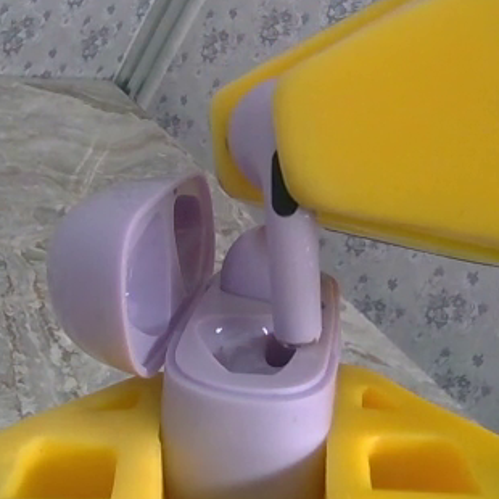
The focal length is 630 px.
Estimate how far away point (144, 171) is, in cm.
64.1
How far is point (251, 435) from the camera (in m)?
0.07
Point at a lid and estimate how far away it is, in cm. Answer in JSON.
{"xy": [131, 256], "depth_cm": 7.2}
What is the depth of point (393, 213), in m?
0.07
